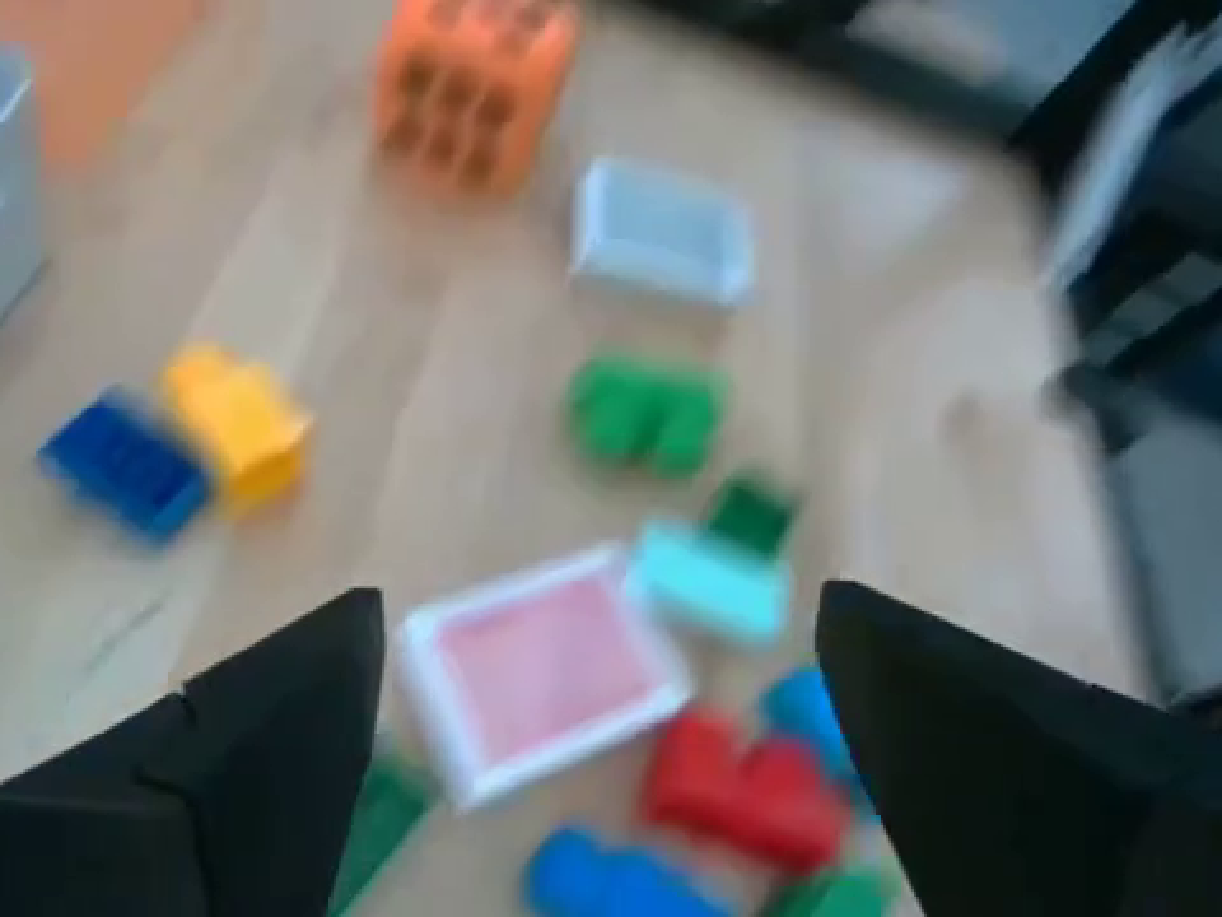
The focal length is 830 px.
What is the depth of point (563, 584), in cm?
30.9
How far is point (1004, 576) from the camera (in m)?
0.393
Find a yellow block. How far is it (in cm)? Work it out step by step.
Location: (245, 429)
Opposite edges: (198, 343), (282, 489)
Size in pixels = sqrt((282 - 198)^2 + (489 - 343)^2) = 168 px
Physical size ≈ 6.2 cm
Distance from the camera = focal length * physical size / size in pixels = 830 * 6.2 / 168 = 30.6 cm
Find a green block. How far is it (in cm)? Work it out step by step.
Location: (749, 518)
Opposite edges: (717, 496), (790, 528)
Size in pixels = sqrt((790 - 717)^2 + (528 - 496)^2) = 80 px
Physical size ≈ 3.4 cm
Distance from the camera = focal length * physical size / size in pixels = 830 * 3.4 / 80 = 35.3 cm
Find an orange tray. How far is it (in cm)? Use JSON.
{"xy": [98, 42], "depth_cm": 40.2}
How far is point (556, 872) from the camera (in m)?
0.252
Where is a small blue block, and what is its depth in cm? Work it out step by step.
Location: (120, 459)
Opposite edges: (67, 423), (194, 517)
Size in pixels = sqrt((194 - 67)^2 + (517 - 423)^2) = 158 px
Physical size ≈ 5.3 cm
Distance from the camera = focal length * physical size / size in pixels = 830 * 5.3 / 158 = 27.8 cm
